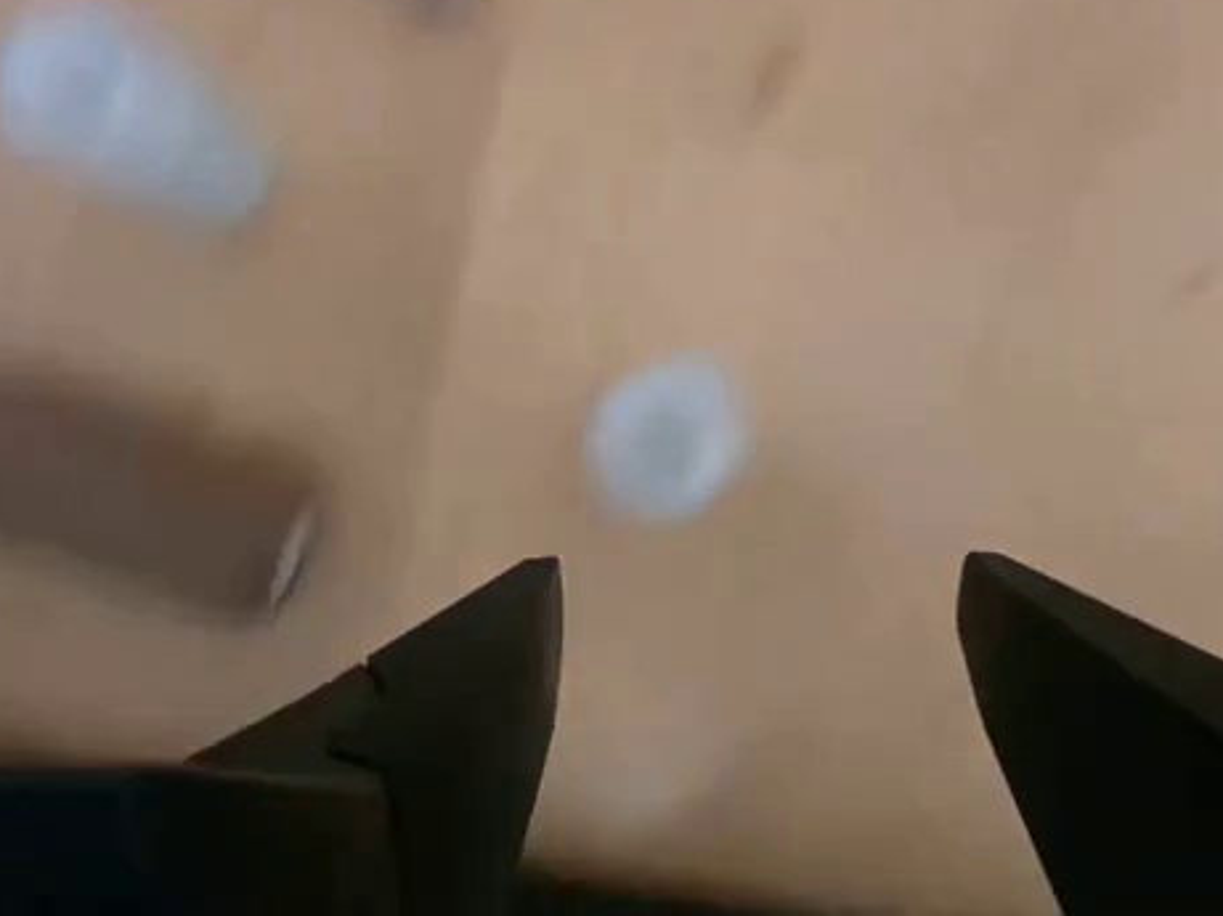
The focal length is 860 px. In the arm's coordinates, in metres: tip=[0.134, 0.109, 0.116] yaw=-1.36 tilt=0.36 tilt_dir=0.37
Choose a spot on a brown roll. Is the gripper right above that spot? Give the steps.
Brown roll: pixel (9, 447)
Going straight down, the gripper lands at: (742, 509)
Gap right in the image: about -0.201 m
Gap up in the image: about 0.015 m
Image right, in the arm's axes = (cos(yaw), sin(yaw)) = (cos(-1.36), sin(-1.36)) = (0.209, -0.978)
Image up, in the arm's axes = (-sin(yaw), cos(yaw)) = (0.978, 0.209)
Move = gap right * image right + gap up * image up = -0.201 * (0.209, -0.978) + 0.015 * (0.978, 0.209) = (-0.027, 0.200) m
New position = tip + move = (0.134, 0.109) + (-0.027, 0.200) = (0.107, 0.309) m
Distance to move = sqrt((-0.027)^2 + 0.200^2) = 0.202 m
Lined up (within 0.02 m)? 0.202 >= 0.02, so no
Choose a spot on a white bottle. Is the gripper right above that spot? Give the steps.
White bottle: pixel (115, 110)
Going straight down, the gripper lands at: (742, 509)
Gap right in the image: about -0.171 m
Gap up in the image: about 0.108 m
Image right, in the arm's axes = (cos(yaw), sin(yaw)) = (cos(-1.36), sin(-1.36)) = (0.209, -0.978)
Image up, in the arm's axes = (-sin(yaw), cos(yaw)) = (0.978, 0.209)
Move = gap right * image right + gap up * image up = -0.171 * (0.209, -0.978) + 0.108 * (0.978, 0.209) = (0.070, 0.190) m
New position = tip + move = (0.134, 0.109) + (0.070, 0.190) = (0.204, 0.299) m
Distance to move = sqrt(0.070^2 + 0.190^2) = 0.202 m
Lined up (within 0.02 m)? 0.202 >= 0.02, so no
